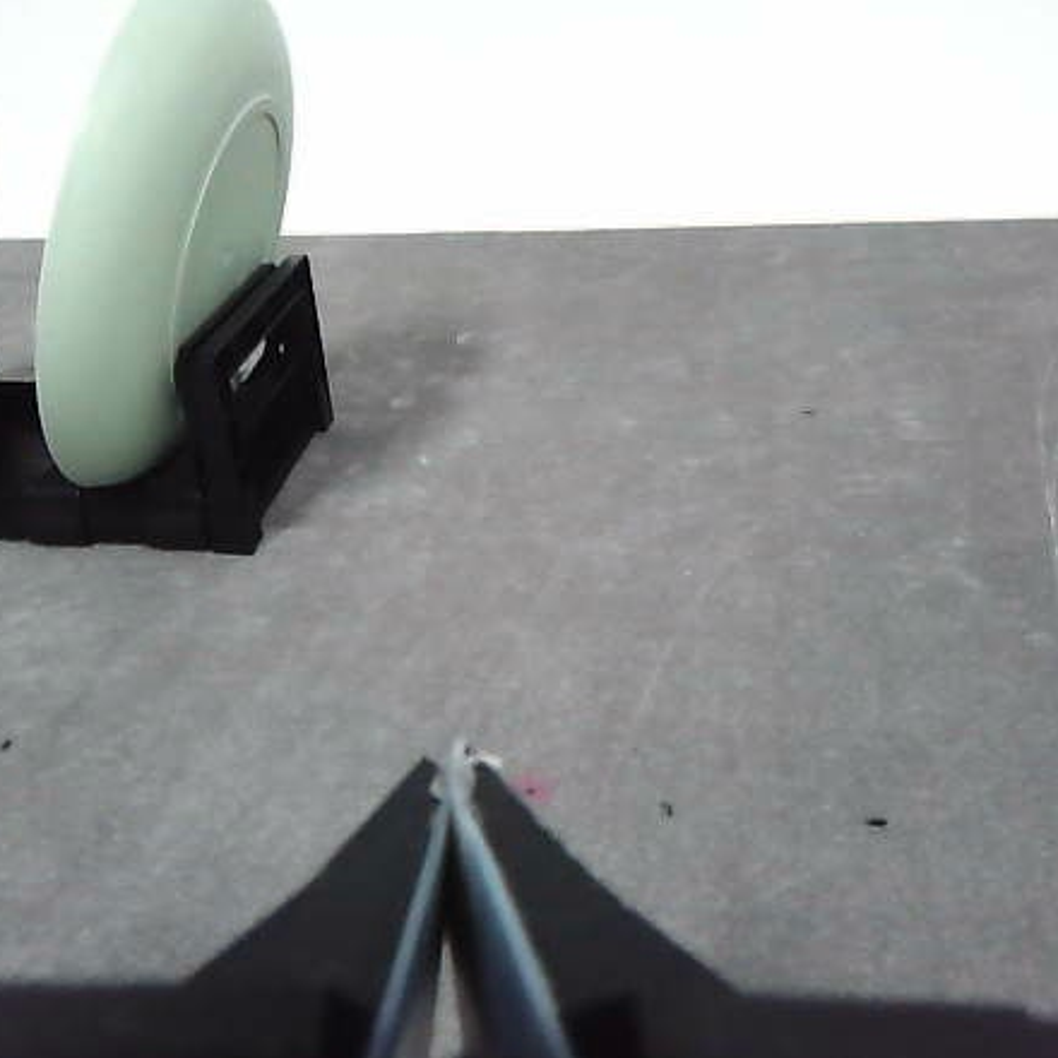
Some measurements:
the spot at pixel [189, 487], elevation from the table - 0.024 m
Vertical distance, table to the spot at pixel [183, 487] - 0.024 m
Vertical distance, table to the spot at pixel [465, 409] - 0.000 m
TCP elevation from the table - 0.118 m
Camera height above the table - 0.214 m
